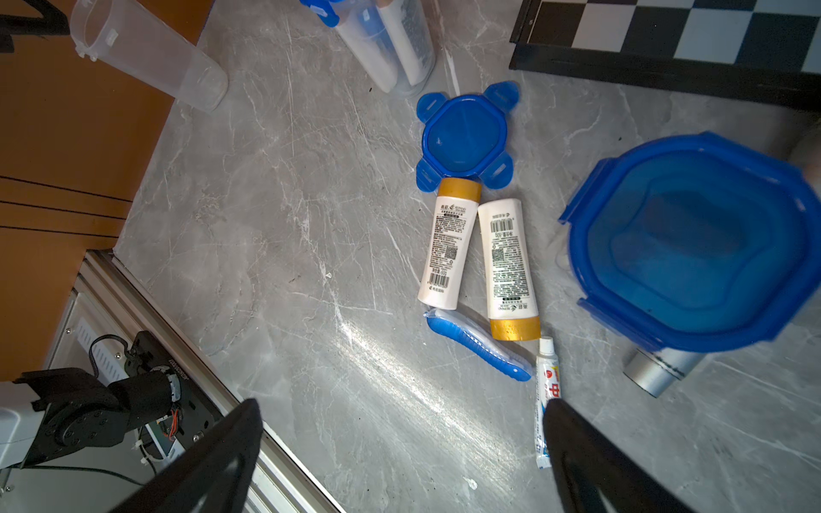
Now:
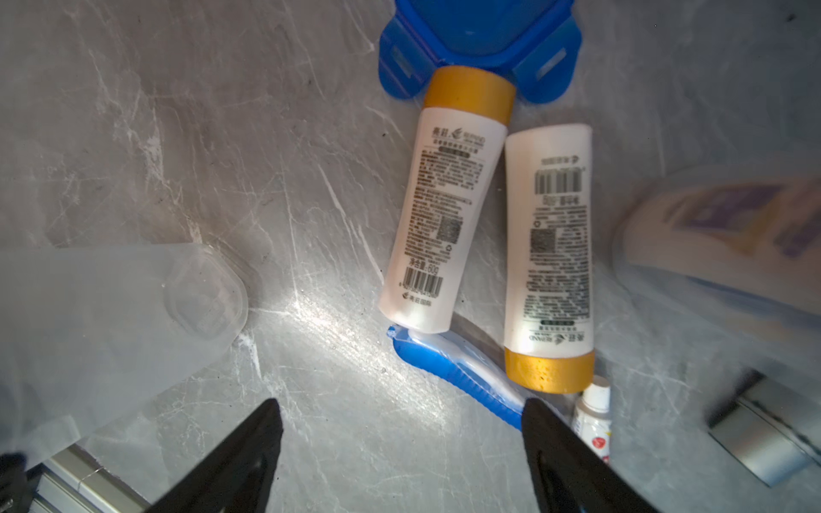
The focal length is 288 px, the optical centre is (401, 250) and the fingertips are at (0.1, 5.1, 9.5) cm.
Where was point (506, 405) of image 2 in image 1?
[492, 354]
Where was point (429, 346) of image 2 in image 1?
[446, 320]
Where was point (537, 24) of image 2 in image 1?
[488, 155]
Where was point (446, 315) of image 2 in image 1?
[453, 299]
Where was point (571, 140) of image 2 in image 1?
[506, 206]
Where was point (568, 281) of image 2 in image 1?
[513, 275]
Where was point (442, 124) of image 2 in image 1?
[445, 203]
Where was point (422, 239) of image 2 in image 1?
[438, 258]
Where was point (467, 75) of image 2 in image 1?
[456, 181]
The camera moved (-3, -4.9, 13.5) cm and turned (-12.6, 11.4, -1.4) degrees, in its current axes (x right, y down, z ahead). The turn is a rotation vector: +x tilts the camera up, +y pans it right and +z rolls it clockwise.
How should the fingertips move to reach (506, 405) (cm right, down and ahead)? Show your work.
In image 1: (492, 354)
Lens distortion: small
With the camera's turn undone = (492, 354) rotated by (12.6, -11.4, 1.4) degrees = (427, 285)
Parallax in y = 285 - 405 = -120 px
Pixels from centre = 285 - 250 = 35 px
Depth = (focal length · move down - pixels from centre · move ahead) / parallax = (288 · (-4.9) - 35 · 13.5) / (-120) = (-1411.2 - 472.5) / (-120) = -1883.7 / (-120) = 15.7 cm
Right of the camera ≈ 5.7 cm
Down from the camera ≈ 7.9 cm
From the fingertips = (right, down, depth) - fingertips = (5.7, 7.9, 15.7) - (0.1, 5.1, 9.5) = (5.6, 2.8, 6.2) cm
If I closed now, would that point be between the fingertips? no
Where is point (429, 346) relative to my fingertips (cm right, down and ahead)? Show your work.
In image 1: (446, 320)
Lens distortion: small
With the camera's turn undone = (446, 320) rotated by (12.6, -11.4, 1.4) degrees = (387, 255)
Parallax in y = 255 - 346 = -91 px
Pixels from centre = 255 - 250 = 5 px
Depth = (focal length · move down - pixels from centre · move ahead) / parallax = (288 · (-4.9) - 5 · 13.5) / (-91) = (-1411.2 - 67.5) / (-91) = -1478.7 / (-91) = 16.2 cm
Right of the camera ≈ 1.6 cm
Down from the camera ≈ 5.1 cm
From the fingertips = (right, down, depth) - fingertips = (1.6, 5.1, 16.2) - (0.1, 5.1, 9.5) = (1.5, 0.0, 6.7) cm
If I closed now, would that point be between the fingertips? no
